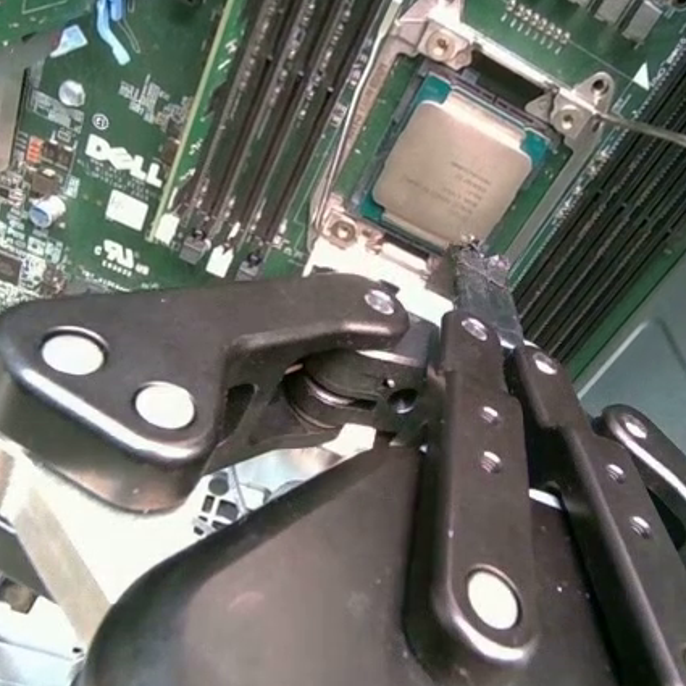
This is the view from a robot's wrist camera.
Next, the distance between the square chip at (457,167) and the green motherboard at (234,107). 7.3 cm.
